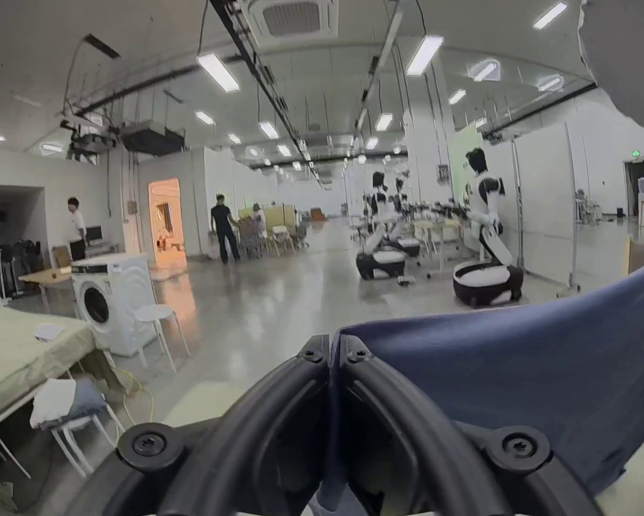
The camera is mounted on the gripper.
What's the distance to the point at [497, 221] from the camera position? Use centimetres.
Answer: About 208.7 cm.
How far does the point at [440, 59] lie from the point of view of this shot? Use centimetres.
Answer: About 533.6 cm.
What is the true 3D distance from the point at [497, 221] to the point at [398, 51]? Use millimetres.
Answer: About 5666 mm.
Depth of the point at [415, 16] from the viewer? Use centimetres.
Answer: About 379.1 cm.
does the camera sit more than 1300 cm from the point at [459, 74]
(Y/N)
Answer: N.
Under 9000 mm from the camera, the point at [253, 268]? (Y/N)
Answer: Y.
